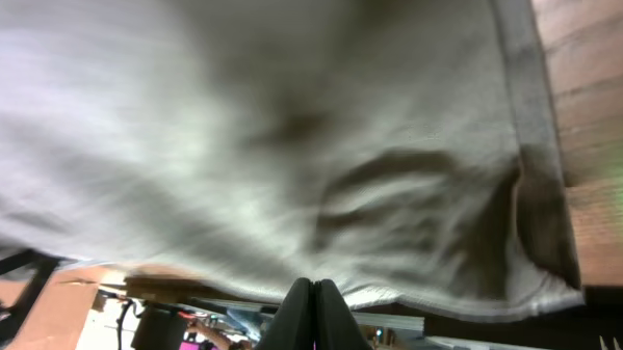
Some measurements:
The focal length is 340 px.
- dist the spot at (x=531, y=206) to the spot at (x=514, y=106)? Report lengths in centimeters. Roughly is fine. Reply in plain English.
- Straight line: 4 centimeters.
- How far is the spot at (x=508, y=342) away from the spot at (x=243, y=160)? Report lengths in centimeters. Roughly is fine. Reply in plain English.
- ~15 centimeters
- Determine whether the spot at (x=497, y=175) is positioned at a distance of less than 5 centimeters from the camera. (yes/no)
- No
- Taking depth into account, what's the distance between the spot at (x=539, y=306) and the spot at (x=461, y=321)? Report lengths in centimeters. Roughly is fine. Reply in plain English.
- It comes to 4 centimeters.
